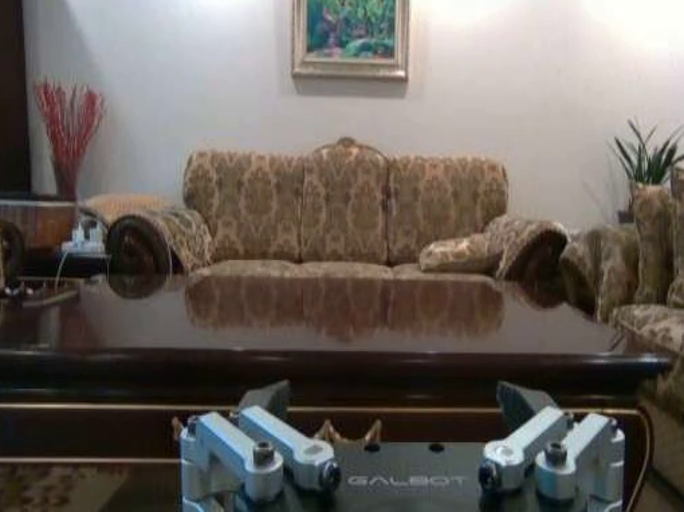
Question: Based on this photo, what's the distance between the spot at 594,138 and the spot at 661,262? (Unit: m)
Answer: Around 1.536 m

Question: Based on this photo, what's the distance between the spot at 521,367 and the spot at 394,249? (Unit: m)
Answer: Around 1.783 m

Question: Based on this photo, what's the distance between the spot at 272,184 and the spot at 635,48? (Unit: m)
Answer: Around 2.609 m

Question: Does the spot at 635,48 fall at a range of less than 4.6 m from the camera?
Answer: Yes

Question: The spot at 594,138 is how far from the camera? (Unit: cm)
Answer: Around 295.9 cm

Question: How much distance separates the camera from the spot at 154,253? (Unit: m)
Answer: Around 2.206 m

